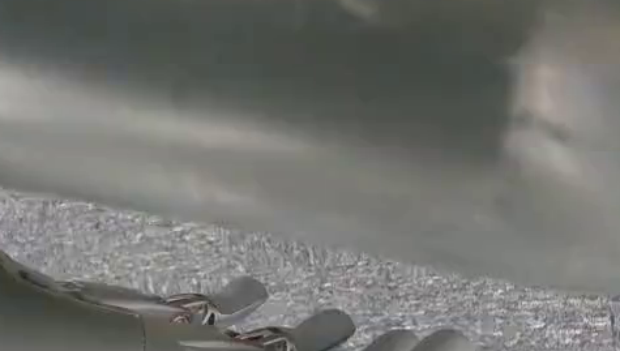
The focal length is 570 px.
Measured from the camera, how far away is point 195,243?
80.0 centimetres

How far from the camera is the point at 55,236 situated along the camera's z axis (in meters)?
0.913

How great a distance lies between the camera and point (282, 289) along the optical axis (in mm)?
750

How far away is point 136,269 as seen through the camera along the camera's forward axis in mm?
844

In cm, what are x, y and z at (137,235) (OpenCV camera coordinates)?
(-25.3, 8.9, 83.8)

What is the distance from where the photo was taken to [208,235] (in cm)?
78.5

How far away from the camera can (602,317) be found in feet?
1.951

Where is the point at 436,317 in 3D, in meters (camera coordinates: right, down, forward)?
(0.153, 0.172, 0.671)

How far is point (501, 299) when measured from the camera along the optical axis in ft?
2.091

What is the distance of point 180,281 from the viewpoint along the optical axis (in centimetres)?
81.4

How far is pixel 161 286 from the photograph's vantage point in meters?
0.829

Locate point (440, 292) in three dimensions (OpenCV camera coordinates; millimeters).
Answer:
(156, 140, 665)
